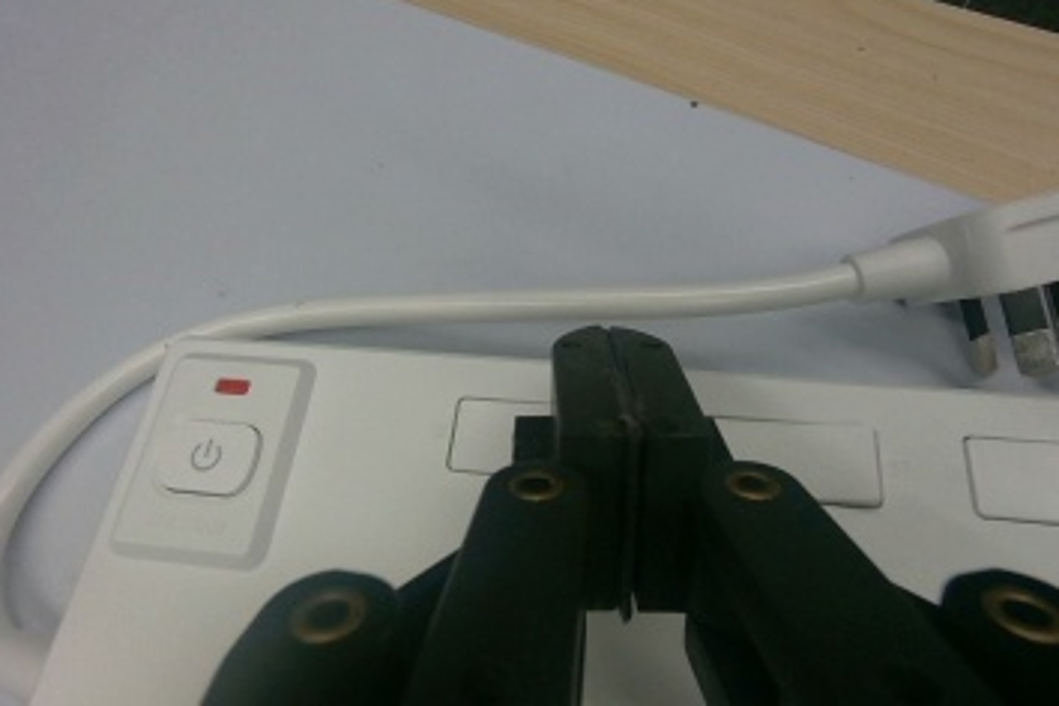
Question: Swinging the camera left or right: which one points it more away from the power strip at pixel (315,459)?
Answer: right

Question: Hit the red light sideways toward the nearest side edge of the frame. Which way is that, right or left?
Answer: left

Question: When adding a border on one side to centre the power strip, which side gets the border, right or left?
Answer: left

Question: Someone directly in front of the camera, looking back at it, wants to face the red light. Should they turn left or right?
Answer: right

